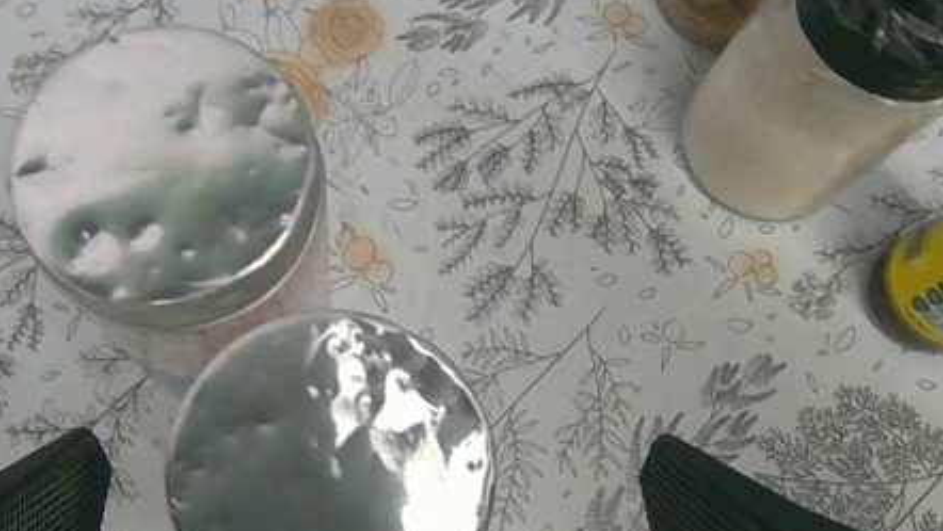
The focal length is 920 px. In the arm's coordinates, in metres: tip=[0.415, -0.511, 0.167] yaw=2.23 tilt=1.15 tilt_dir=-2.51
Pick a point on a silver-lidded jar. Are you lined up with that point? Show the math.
Silver-lidded jar: at (331, 436)
Where the gripper would land, going straight down: (375, 455)
Error right in the picture ≈ -0.008 m
Error up in the picture ≈ 0.003 m
Picture right, in the arm's axes = (cos(yaw), sin(yaw)) = (cos(2.23), sin(2.23)) = (-0.612, 0.790)
Picture up, in the arm's axes = (-sin(yaw), cos(yaw)) = (-0.790, -0.612)
Move = error right · picture right + error up · picture up = -0.008 · (-0.612, 0.790) + 0.003 · (-0.790, -0.612) = (0.003, -0.008) m
Goal = tip + move = (0.415, -0.511) + (0.003, -0.008) = (0.418, -0.519) m
Distance to move = √(0.003² + (-0.008)²) = 0.009 m
Lined up (within 0.02 m)? 0.009 < 0.02, so yes
